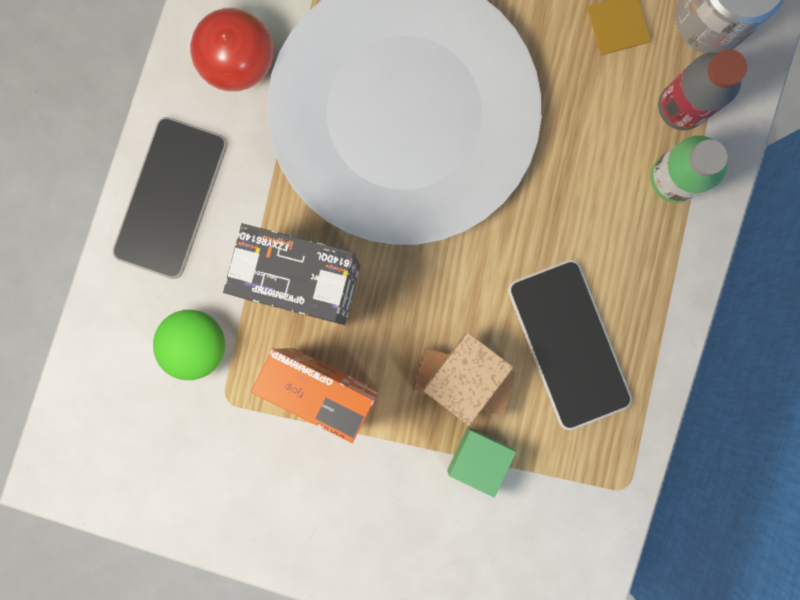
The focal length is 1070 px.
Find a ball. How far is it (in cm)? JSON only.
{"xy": [188, 345], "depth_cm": 96.8}
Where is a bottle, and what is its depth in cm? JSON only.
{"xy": [702, 89], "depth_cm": 92.6}
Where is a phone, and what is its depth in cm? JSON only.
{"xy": [169, 198], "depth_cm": 103.1}
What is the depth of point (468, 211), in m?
1.02
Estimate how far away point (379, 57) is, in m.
1.04
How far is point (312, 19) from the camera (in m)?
1.02
